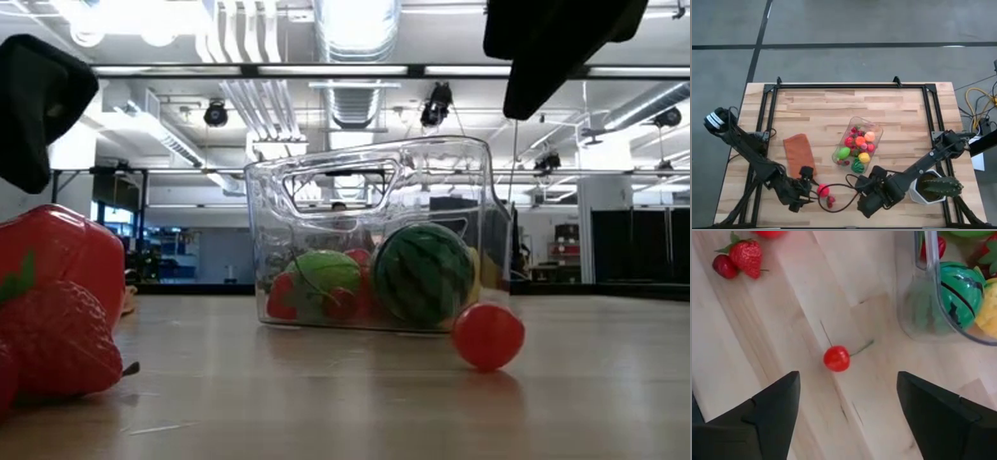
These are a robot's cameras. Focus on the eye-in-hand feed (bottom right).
fingertip distance (the red cherry @ (836,358))	9 centimetres
